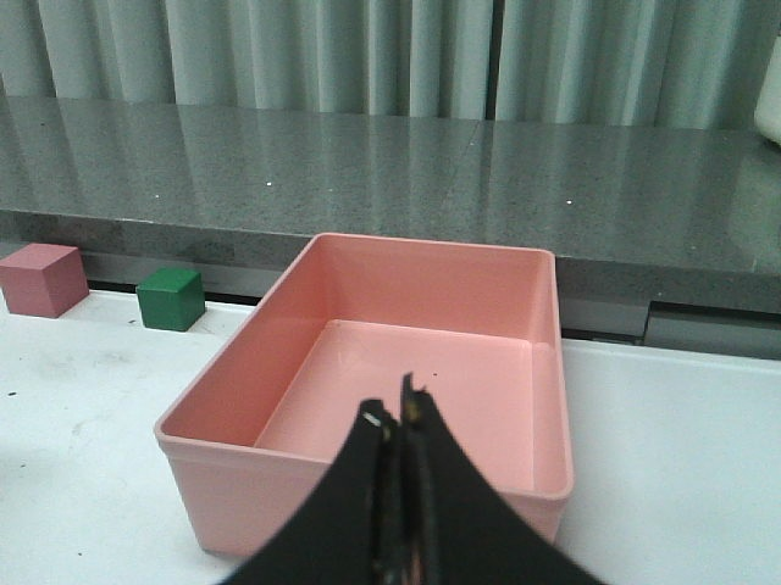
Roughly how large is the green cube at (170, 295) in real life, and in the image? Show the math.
True span ≈ 6.7 cm
Opposite edges: (170, 268), (170, 329)
Apparent span = 329 − 268 = 61 px
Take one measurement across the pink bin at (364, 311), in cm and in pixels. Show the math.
True span ≈ 24.7 cm
Opposite edges: (177, 400), (563, 380)
Apparent span = √((563 − 177)² + (400 − 380)²) = 387 px
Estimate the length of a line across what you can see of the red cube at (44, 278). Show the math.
True span ≈ 8.3 cm
Opposite edges: (44, 244), (44, 316)
Apparent span = 316 − 244 = 72 px
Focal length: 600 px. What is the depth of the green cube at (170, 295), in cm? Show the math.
Distance = focal length × true span / apparent span = 600 × 6.7 / 61 = 65.9 cm
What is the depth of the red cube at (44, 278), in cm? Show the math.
Distance = focal length × true span / apparent span = 600 × 8.3 / 72 = 69.2 cm
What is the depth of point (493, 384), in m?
0.551
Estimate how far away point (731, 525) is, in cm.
41.6
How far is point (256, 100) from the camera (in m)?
1.252
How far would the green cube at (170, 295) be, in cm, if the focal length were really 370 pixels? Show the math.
Distance = focal length × true span / apparent span = 370 × 6.7 / 61 = 40.6 cm
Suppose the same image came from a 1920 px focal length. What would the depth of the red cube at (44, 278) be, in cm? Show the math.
Distance = focal length × true span / apparent span = 1920 × 8.3 / 72 = 221.3 cm
